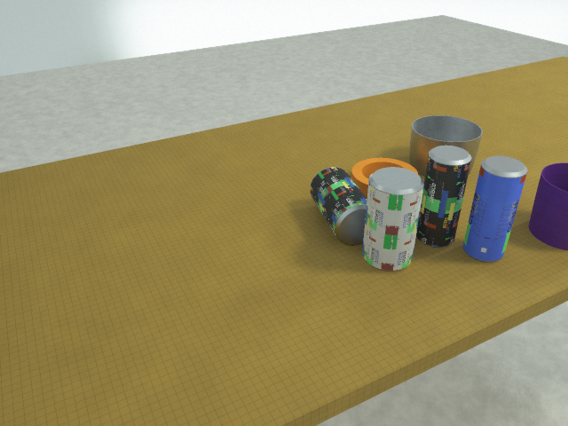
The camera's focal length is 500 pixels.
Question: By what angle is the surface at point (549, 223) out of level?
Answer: 87°.

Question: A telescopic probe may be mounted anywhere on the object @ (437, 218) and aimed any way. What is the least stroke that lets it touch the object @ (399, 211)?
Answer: 2.7 cm.

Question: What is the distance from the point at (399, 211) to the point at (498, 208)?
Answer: 12.6 cm.

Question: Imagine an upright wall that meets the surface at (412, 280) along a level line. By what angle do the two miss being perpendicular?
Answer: 0°.

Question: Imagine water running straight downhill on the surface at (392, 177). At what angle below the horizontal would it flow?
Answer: 0°.

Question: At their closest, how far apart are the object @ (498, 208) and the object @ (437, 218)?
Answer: 1.3 cm.

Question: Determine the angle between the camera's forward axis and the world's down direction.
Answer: 58°.

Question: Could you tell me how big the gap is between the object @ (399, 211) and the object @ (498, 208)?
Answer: 7.3 cm.

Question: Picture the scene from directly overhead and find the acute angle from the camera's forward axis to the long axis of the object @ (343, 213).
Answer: 14°.

